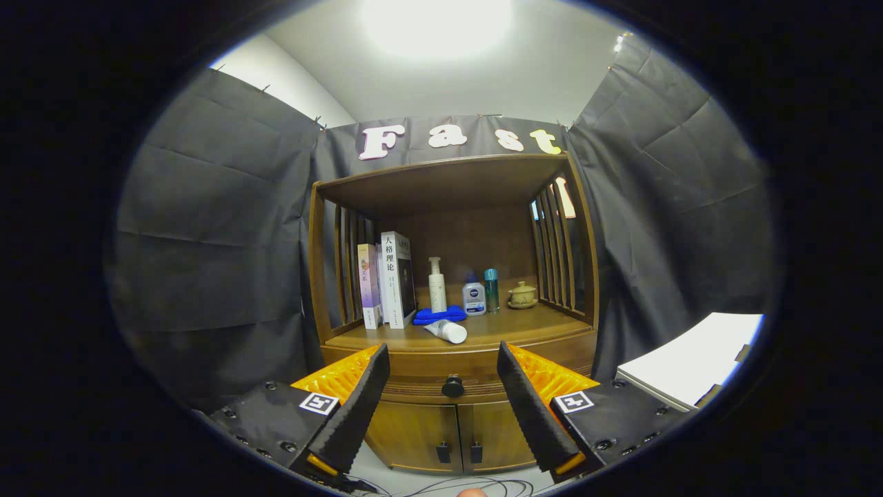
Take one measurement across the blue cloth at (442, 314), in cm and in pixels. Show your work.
True span ≈ 12.7 cm
Edges: (414, 318), (464, 312)
Span in pixels = √((464 - 414)² + (318 - 312)²) = 50 px
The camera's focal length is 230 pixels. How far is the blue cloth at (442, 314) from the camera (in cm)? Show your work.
Depth = focal length · true span / span in pixels = 230 · 12.7 / 50 = 58.4 cm
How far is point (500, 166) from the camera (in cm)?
41.3
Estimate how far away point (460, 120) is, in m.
1.347
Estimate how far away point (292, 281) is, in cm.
82.3
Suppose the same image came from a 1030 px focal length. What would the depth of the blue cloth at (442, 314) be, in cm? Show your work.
Depth = focal length · true span / span in pixels = 1030 · 12.7 / 50 = 261.6 cm
